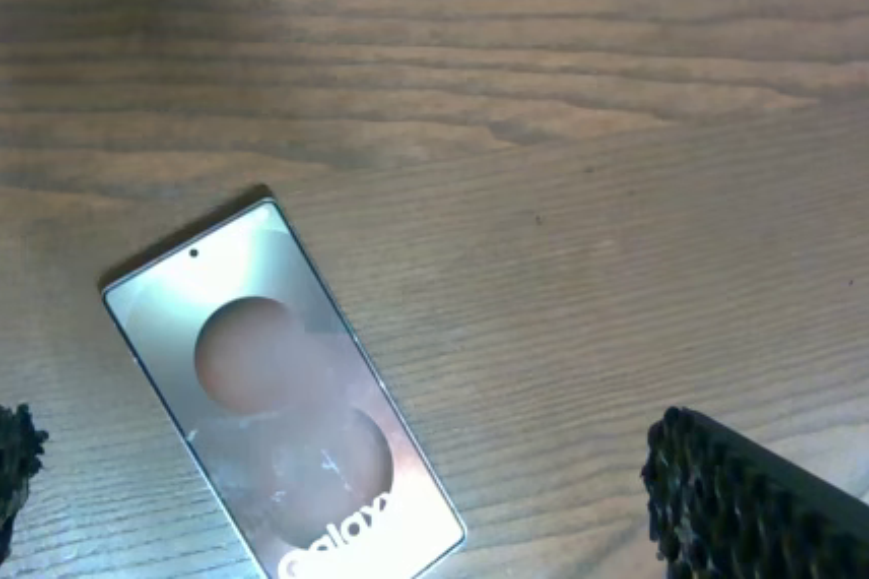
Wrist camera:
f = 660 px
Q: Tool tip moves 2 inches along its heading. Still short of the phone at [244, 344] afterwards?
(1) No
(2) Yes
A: (2)
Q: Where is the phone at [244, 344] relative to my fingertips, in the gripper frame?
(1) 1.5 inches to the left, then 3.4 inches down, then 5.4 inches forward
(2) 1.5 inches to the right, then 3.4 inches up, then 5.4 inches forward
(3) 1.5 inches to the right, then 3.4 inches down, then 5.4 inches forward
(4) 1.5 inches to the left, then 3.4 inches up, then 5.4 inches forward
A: (1)
